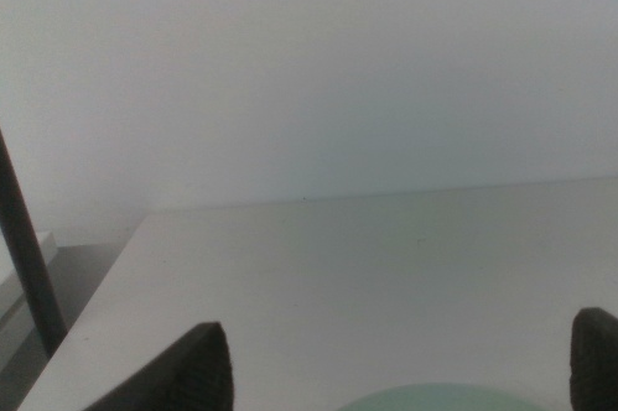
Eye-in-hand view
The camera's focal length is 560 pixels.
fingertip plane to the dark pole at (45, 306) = 10 in
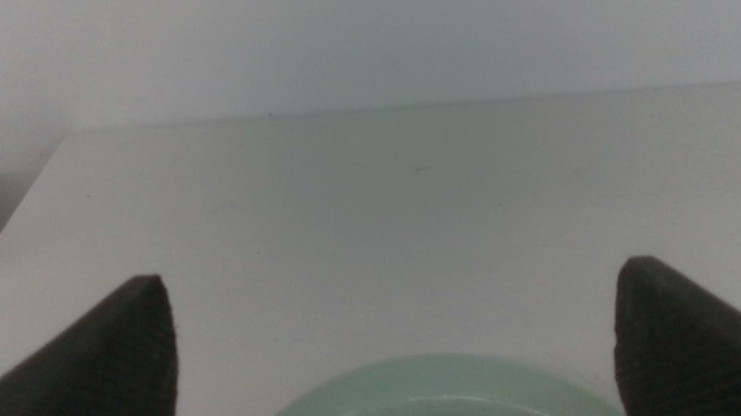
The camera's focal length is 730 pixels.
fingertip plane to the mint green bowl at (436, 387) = 7 in
